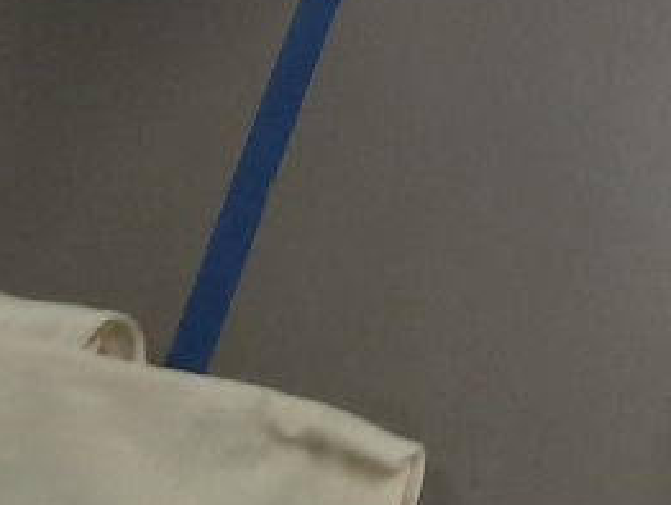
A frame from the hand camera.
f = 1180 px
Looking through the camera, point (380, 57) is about 12.1 inches away.
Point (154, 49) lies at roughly 12.2 inches from the camera.
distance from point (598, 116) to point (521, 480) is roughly 3.7 inches
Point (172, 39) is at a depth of 12.2 inches.
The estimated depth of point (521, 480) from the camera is 11.1 inches.
